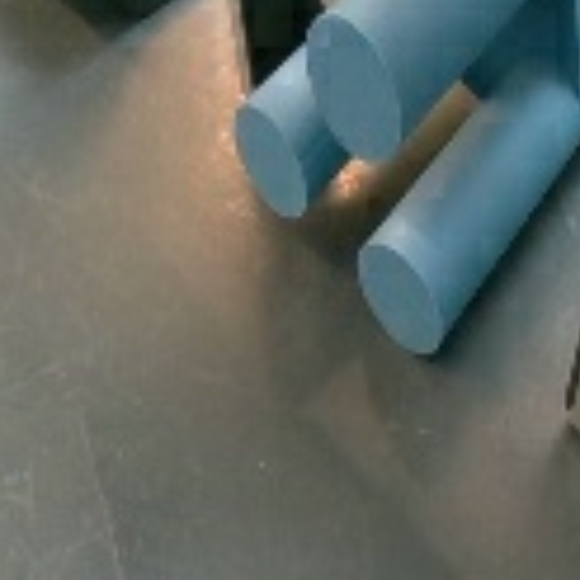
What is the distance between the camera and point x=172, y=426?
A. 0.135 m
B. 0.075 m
A.
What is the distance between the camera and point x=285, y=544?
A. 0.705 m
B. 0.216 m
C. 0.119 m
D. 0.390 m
C.
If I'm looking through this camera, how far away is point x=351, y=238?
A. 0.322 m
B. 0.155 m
B.
